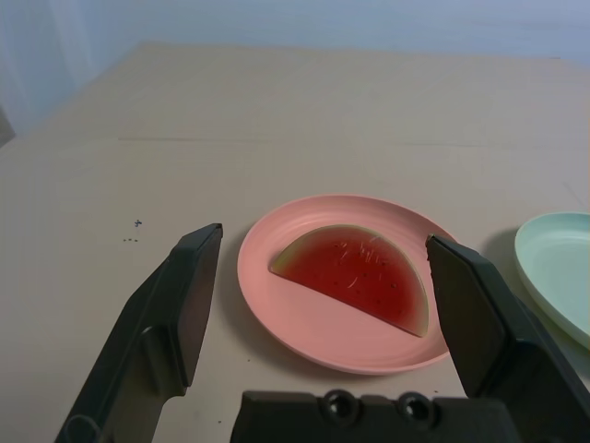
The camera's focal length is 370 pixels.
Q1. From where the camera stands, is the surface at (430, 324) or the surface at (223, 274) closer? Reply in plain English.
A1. the surface at (430, 324)

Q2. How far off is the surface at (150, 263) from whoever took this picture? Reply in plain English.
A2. Depth: 304 mm.

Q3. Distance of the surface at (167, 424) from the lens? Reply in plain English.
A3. I'd say 205 mm.

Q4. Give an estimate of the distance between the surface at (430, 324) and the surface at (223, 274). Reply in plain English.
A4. It's about 160 mm.

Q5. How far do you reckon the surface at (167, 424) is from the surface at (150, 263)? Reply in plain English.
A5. Best guess: 136 mm.

